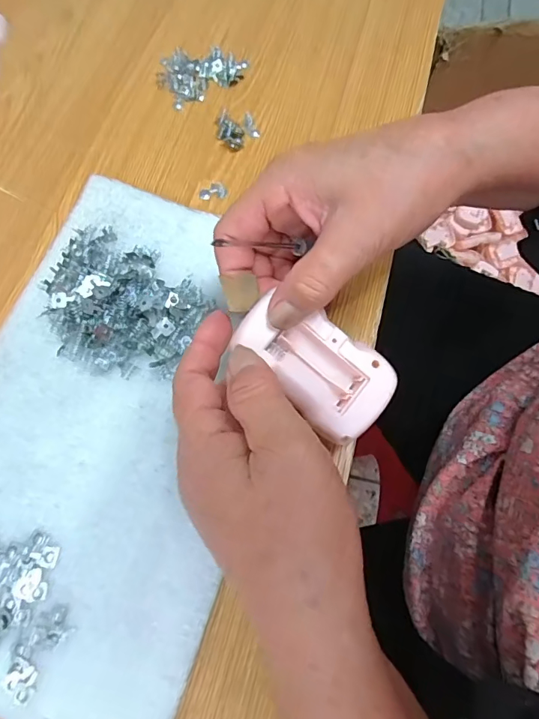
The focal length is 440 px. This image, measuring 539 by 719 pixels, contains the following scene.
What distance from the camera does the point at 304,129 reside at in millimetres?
345

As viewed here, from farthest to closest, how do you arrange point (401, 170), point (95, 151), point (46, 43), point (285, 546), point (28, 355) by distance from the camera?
point (46, 43) > point (95, 151) > point (28, 355) > point (401, 170) > point (285, 546)

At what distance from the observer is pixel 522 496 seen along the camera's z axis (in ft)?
0.861

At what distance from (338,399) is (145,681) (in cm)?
16.8

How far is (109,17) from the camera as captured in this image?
396 mm

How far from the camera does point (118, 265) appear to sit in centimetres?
28.1

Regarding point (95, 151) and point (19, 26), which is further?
point (19, 26)

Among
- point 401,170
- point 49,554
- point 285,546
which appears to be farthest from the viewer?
point 49,554

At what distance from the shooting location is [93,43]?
0.385m

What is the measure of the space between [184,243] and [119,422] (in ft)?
0.419

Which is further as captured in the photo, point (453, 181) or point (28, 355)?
point (28, 355)

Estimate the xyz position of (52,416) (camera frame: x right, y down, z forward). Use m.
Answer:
(-0.130, 0.033, 0.264)

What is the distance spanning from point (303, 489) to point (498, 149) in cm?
17.4

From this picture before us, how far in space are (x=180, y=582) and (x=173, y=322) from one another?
0.143m

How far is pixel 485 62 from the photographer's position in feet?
2.736

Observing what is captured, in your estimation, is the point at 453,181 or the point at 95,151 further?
the point at 95,151

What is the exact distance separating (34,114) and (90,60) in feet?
0.259

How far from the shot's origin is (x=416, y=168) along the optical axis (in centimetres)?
19.0

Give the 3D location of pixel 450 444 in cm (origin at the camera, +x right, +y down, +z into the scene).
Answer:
(13.4, 6.2, 33.6)

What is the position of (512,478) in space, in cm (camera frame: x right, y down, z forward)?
(14.6, 7.0, 27.4)

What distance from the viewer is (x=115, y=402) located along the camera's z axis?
0.266 metres

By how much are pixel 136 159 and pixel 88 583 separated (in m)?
0.292

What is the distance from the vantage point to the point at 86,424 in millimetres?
263
